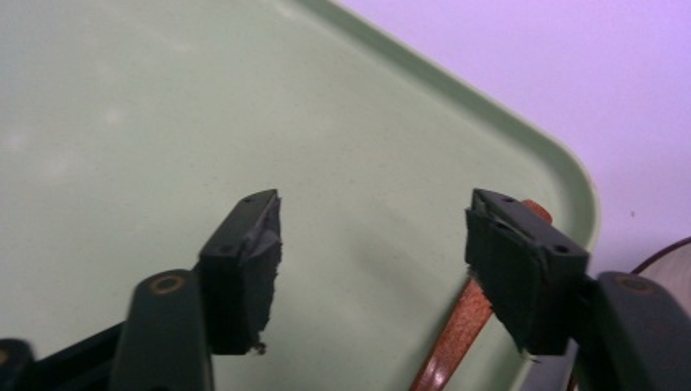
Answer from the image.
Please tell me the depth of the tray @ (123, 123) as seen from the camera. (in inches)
Around 6.4 in.
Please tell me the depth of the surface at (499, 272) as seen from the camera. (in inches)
Around 3.3 in.
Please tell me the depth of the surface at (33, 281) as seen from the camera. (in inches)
Around 5.5 in.
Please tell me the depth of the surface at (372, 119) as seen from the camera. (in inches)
Around 6.6 in.
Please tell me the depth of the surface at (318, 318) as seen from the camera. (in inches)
Around 5.5 in.
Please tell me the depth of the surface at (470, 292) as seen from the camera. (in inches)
Around 5.5 in.
